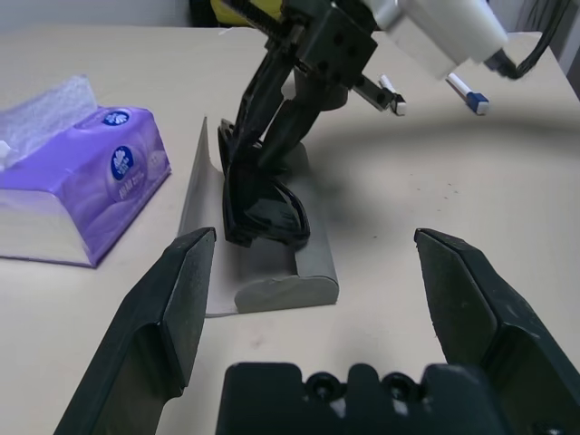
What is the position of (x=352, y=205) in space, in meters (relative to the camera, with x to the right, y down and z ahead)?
(0.048, -0.009, 0.273)

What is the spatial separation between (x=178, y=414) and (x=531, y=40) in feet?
2.292

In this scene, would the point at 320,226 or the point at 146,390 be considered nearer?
the point at 146,390

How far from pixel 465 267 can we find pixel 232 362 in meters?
0.131

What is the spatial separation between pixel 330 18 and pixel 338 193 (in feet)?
0.444

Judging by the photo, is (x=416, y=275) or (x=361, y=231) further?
(x=361, y=231)

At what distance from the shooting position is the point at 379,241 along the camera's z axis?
240mm

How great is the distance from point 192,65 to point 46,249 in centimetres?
43.9

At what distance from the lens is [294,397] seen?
5.7 cm

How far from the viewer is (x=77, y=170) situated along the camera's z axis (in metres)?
0.218

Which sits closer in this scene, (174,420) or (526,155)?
(174,420)

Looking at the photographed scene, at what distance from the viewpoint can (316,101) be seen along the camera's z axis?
0.213 meters

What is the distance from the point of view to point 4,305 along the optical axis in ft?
0.718

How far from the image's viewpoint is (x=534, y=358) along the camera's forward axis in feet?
0.232

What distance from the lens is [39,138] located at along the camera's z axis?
9.53 inches

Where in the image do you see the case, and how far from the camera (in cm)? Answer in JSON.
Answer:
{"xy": [273, 281], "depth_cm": 18.9}

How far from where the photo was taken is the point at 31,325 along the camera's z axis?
206 mm

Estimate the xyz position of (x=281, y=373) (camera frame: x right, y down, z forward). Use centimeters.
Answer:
(-0.2, 2.7, 6.1)
